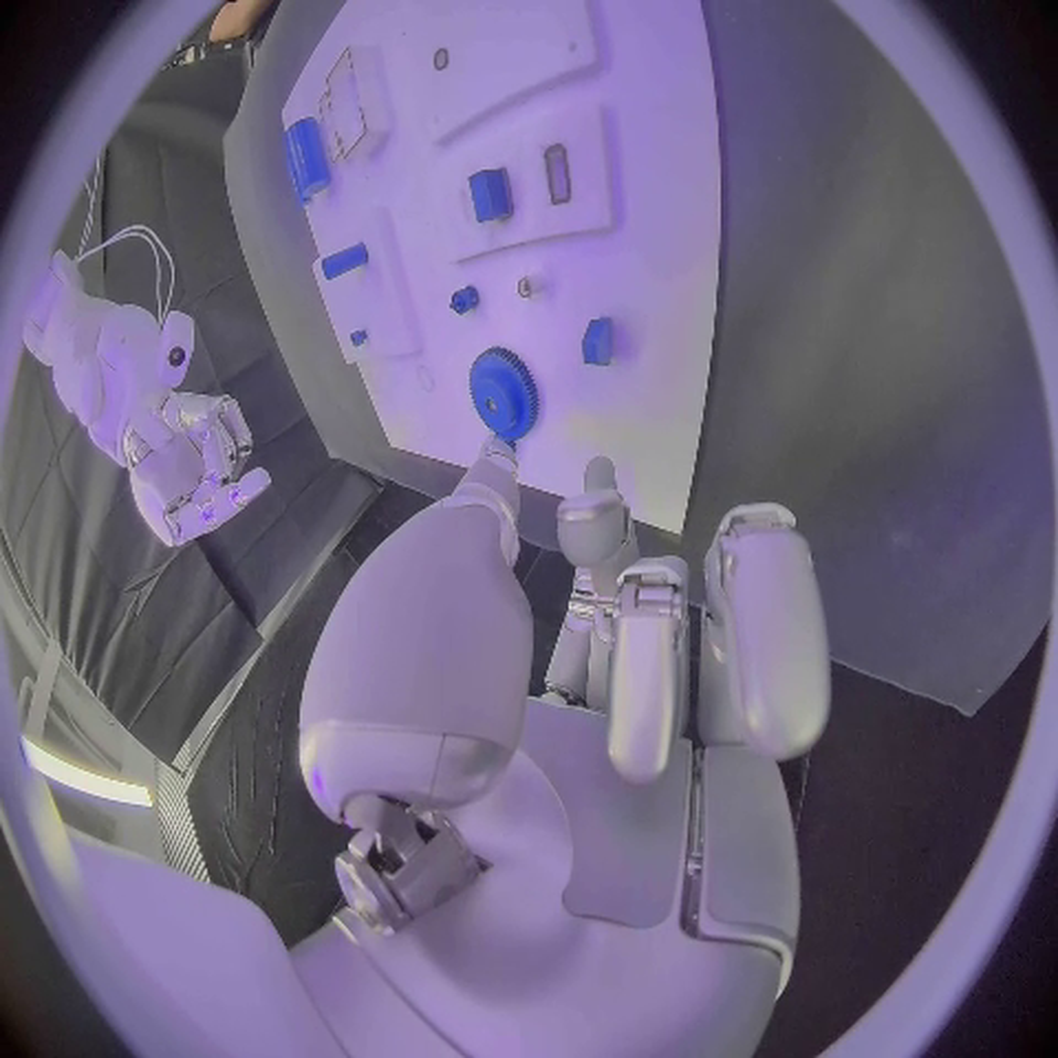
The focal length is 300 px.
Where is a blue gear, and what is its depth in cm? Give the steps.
Location: (505, 395)
Endpoints: (477, 407), (533, 379)
Apparent size = sqrt((533 - 477)^2 + (407 - 379)^2) = 63 px
True size: about 4.6 cm
Depth = focal length * true size / apparent size = 300 * 4.6 / 63 = 21.9 cm
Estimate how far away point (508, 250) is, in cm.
15.4
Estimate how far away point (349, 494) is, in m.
1.28
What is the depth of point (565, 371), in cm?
19.0
